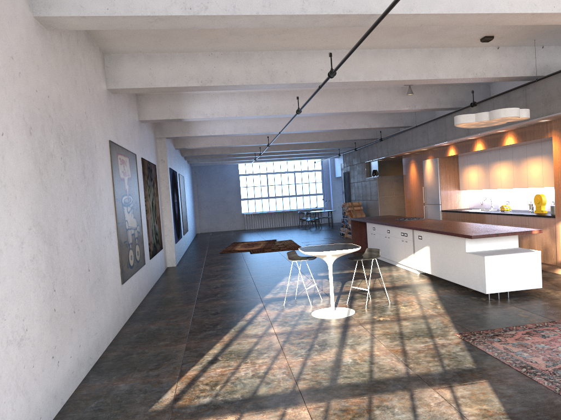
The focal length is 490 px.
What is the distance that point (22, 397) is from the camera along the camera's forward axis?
3558mm

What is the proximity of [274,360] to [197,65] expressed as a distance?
4.61m

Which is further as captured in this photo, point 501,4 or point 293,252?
point 293,252

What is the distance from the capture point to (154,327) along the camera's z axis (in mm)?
6907

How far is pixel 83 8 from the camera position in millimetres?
4506

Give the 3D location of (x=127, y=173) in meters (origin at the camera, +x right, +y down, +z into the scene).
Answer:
(-2.59, -0.61, 8.39)

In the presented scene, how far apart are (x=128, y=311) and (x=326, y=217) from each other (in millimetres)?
18084

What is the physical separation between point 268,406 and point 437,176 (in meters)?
10.1

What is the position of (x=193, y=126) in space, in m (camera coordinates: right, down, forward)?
(-2.32, -2.24, 13.18)

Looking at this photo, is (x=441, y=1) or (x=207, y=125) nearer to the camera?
(x=441, y=1)

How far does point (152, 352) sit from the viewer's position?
5757 millimetres

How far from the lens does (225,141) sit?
16.2 m

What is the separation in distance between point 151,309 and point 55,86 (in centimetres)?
429

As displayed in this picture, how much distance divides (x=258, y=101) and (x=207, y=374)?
6894mm

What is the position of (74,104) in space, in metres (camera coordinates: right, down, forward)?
(-2.28, -1.17, 5.52)

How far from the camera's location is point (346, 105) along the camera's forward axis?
10.7 metres

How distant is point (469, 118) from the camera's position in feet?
24.3

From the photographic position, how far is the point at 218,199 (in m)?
26.3

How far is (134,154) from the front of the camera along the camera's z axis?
9.28 m

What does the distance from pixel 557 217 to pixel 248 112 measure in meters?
6.33

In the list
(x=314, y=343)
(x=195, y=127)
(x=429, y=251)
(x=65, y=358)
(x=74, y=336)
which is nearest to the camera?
(x=65, y=358)

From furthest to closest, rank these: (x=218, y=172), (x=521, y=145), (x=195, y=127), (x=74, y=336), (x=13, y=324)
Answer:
(x=218, y=172) > (x=195, y=127) > (x=521, y=145) > (x=74, y=336) > (x=13, y=324)

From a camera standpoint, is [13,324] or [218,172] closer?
[13,324]
